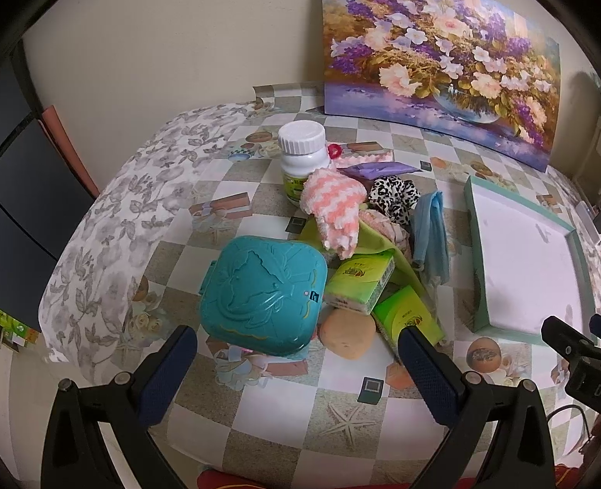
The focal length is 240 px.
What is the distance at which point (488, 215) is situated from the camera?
0.273 metres

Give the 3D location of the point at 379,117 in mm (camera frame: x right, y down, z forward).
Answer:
(167, -270, 430)

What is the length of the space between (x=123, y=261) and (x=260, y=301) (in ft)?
0.925

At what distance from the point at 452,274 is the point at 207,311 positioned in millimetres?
256

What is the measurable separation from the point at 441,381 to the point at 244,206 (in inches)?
11.98

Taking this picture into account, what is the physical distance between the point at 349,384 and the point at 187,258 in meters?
0.238

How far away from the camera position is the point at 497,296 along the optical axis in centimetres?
20.7

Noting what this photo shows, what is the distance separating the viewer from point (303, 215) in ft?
0.984

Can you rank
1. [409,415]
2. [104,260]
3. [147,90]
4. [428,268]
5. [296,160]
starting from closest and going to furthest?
[409,415] → [428,268] → [296,160] → [104,260] → [147,90]

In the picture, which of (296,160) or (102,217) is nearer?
(296,160)

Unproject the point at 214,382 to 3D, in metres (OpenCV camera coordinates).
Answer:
(-0.084, 0.134, 0.192)

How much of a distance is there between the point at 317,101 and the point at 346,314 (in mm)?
483

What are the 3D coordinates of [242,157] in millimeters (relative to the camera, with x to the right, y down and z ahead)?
(-100, -153, 390)

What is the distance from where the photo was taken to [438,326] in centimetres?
20.1

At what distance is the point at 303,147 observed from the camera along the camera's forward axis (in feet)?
0.751

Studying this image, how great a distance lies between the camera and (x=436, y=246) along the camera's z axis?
20.5 centimetres

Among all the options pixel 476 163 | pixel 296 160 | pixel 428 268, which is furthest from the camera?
pixel 476 163

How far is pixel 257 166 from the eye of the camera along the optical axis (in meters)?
0.369

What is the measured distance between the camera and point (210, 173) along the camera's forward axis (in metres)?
0.375

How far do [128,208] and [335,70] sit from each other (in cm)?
49.1

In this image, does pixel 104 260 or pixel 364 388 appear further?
pixel 104 260

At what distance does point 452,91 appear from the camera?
33.8cm

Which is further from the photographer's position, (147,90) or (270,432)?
(147,90)
